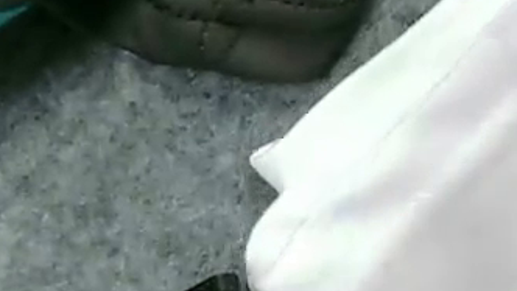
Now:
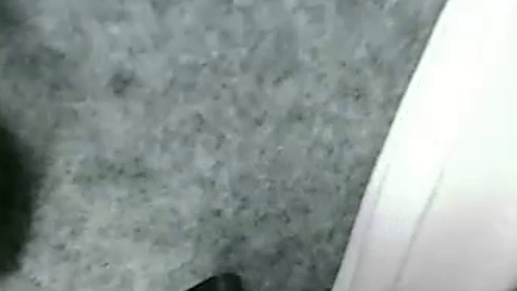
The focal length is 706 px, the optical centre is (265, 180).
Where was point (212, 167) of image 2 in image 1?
hidden
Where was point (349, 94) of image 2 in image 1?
out of view
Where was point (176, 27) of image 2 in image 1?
out of view
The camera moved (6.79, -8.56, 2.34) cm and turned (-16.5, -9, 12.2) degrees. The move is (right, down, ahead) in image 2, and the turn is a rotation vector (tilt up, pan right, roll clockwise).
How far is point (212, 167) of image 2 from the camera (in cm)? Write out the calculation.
In image 1: hidden, so can't triangulate
Depth ≈ 11.5 cm
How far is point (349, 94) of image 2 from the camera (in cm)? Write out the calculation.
In image 1: out of view, so can't triangulate
Depth ≈ 11.3 cm
